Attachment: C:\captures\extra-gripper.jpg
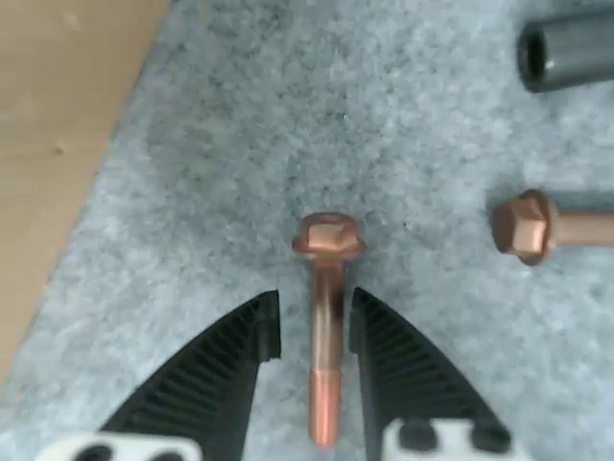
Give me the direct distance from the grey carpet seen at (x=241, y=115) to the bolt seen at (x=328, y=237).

45 millimetres

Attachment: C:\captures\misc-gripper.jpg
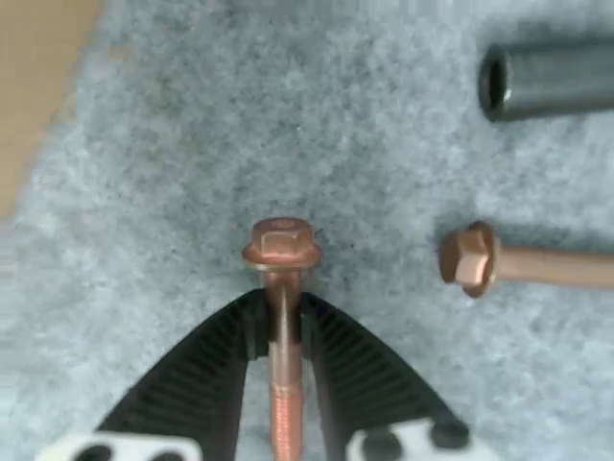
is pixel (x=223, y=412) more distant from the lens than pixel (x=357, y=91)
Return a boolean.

False

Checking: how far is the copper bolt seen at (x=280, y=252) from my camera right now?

106 millimetres

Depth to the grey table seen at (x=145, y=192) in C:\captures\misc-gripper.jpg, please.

126 millimetres

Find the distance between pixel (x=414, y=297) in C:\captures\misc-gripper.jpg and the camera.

129 millimetres

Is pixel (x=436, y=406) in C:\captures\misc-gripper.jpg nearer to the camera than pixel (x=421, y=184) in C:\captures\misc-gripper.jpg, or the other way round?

Pixel (x=436, y=406) in C:\captures\misc-gripper.jpg

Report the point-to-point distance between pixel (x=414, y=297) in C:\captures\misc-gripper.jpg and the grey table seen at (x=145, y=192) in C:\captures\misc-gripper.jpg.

85 millimetres

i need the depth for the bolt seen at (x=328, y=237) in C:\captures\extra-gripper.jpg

117 millimetres

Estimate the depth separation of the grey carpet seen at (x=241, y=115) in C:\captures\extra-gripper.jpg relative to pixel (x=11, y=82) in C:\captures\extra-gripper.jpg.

48 millimetres

